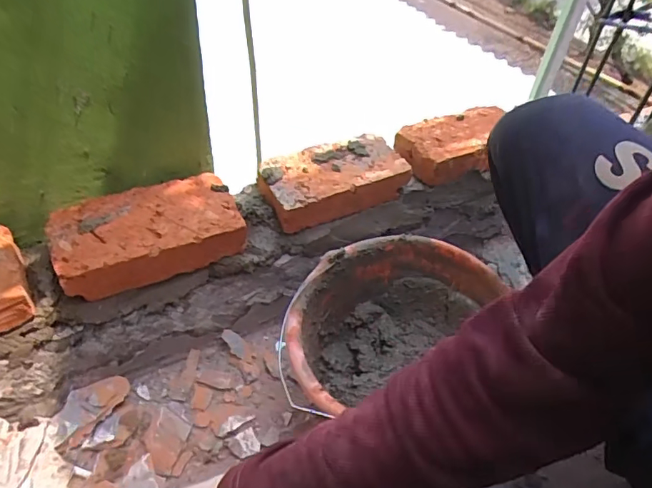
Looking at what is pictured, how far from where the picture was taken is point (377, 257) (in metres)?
0.581

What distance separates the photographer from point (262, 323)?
0.658 meters

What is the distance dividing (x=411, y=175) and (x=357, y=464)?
0.431 meters

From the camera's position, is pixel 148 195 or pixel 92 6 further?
pixel 148 195

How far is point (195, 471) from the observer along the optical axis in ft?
1.750

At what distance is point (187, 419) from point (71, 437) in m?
0.118

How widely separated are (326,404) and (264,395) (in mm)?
186

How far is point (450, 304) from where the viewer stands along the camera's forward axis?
23.38 inches

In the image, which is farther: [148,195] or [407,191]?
[407,191]

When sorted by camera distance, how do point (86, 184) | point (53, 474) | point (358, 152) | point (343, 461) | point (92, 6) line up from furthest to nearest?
point (358, 152) > point (86, 184) > point (53, 474) > point (92, 6) > point (343, 461)

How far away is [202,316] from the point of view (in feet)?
1.972

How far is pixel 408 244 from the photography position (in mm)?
584

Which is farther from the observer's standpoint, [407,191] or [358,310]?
[407,191]

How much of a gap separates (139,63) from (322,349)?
1.219ft

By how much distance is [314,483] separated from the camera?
31.9cm

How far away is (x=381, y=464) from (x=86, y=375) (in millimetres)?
386

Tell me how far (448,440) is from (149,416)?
389 millimetres

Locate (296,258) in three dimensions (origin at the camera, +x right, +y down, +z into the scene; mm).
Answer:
(-37, 19, 627)

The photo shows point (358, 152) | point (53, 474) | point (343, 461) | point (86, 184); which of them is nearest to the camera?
point (343, 461)

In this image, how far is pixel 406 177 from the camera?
0.663 metres

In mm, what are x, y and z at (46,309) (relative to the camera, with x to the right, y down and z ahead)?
(-288, 67, 520)

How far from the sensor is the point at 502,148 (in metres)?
0.456

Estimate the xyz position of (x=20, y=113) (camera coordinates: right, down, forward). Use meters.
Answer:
(-0.293, -0.126, 0.485)
